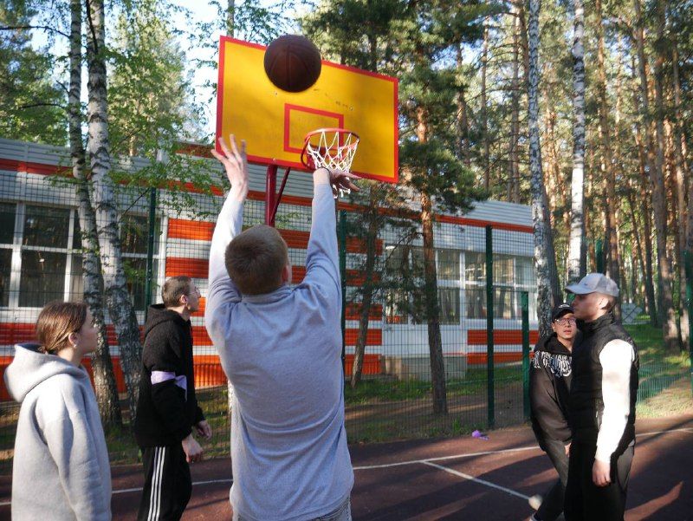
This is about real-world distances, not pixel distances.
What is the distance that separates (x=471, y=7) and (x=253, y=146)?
7.04m

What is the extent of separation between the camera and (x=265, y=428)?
6.44 ft

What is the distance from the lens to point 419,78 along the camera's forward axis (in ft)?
33.9

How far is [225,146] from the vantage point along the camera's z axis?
87.1 inches

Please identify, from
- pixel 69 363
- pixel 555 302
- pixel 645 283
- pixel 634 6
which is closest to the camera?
pixel 69 363

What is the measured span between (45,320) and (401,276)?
8.43 m

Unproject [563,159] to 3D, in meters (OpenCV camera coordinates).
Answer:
(11.86, -5.54, 31.50)

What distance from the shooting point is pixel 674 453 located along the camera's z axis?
7234 millimetres

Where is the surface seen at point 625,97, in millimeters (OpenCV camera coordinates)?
(13691, -7981, 28234)

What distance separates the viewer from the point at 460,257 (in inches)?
461

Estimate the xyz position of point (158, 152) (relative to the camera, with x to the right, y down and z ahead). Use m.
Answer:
(-3.56, -2.05, 10.90)

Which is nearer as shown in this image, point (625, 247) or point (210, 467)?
point (210, 467)

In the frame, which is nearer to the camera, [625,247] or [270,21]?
[270,21]

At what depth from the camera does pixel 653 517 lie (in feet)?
16.3

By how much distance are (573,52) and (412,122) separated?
12.1 ft

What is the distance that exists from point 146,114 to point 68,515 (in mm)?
11452

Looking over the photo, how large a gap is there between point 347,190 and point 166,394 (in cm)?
185

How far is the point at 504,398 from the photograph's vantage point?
10.9 m

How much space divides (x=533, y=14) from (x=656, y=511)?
10.6 meters

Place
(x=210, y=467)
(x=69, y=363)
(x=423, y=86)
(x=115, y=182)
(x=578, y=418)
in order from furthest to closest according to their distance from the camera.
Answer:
1. (x=423, y=86)
2. (x=115, y=182)
3. (x=210, y=467)
4. (x=578, y=418)
5. (x=69, y=363)

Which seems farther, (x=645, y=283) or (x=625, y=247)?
(x=625, y=247)

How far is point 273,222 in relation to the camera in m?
3.50

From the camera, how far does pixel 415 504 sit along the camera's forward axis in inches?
211
